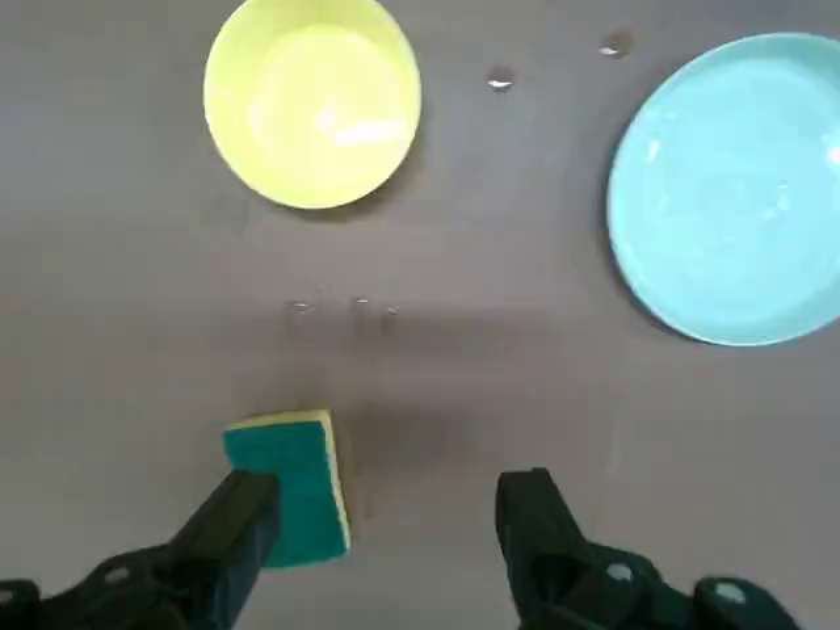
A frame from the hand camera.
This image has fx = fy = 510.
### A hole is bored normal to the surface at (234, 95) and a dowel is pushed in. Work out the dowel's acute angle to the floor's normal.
69 deg

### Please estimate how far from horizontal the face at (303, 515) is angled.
3 deg

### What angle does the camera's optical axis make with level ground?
80 deg

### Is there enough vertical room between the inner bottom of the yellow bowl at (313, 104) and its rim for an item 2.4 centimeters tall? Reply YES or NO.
YES

